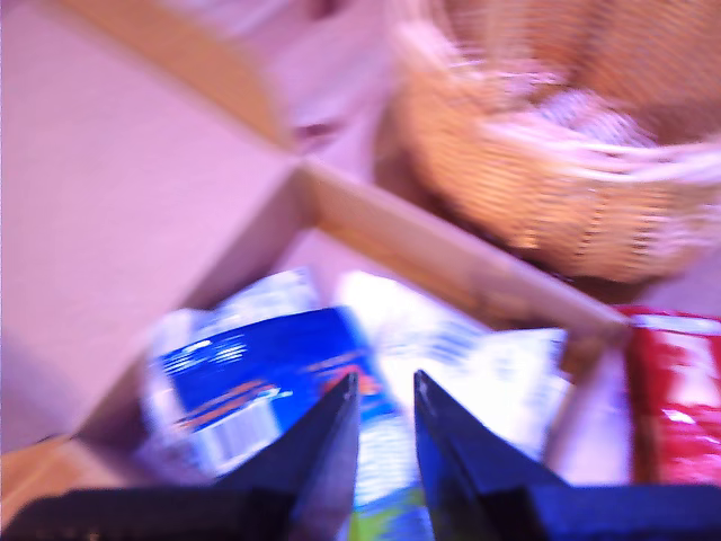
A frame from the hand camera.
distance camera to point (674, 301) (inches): 12.6
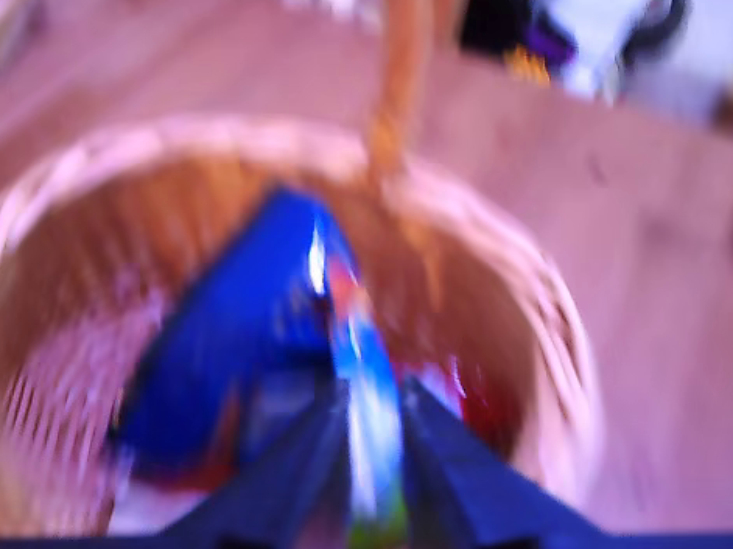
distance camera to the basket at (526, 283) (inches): 9.2
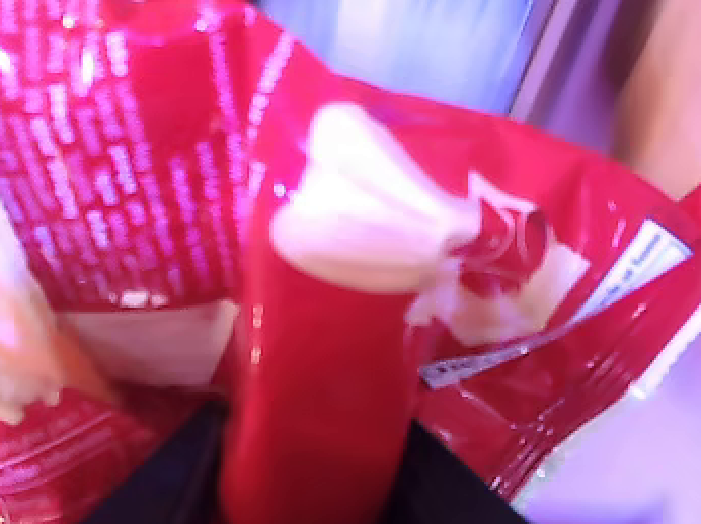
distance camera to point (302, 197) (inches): 4.2
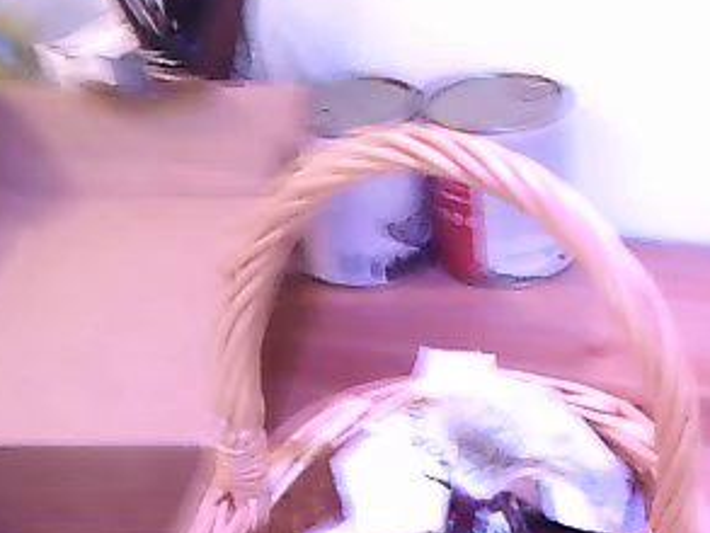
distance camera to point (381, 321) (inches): 29.6
